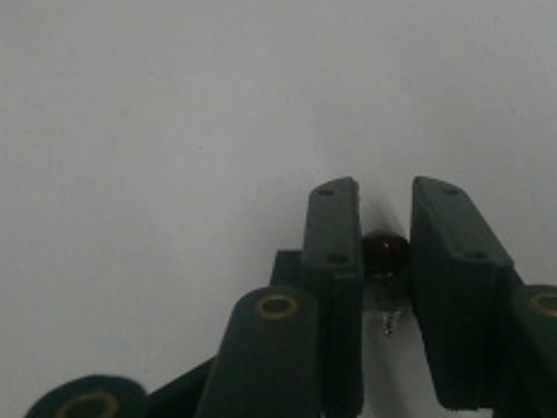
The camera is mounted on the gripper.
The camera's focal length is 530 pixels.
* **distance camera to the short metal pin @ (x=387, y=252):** 94 mm.
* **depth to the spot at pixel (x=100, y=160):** 126 mm.
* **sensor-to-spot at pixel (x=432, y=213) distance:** 82 mm.
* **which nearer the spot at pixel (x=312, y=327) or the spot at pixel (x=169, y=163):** The spot at pixel (x=312, y=327).
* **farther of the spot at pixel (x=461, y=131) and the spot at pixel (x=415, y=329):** The spot at pixel (x=461, y=131).
